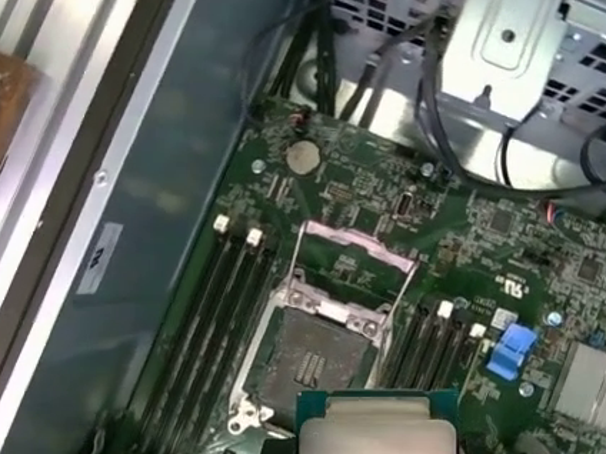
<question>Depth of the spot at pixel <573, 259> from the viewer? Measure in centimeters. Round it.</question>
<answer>32 centimeters</answer>
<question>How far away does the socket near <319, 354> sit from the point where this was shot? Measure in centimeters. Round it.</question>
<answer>33 centimeters</answer>
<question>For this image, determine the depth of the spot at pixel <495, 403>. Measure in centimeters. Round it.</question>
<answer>32 centimeters</answer>
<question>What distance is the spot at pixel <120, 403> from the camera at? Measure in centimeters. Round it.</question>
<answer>33 centimeters</answer>
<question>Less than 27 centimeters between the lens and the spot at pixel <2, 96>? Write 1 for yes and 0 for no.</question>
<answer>0</answer>
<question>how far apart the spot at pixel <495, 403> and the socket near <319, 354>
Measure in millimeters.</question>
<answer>105 millimeters</answer>
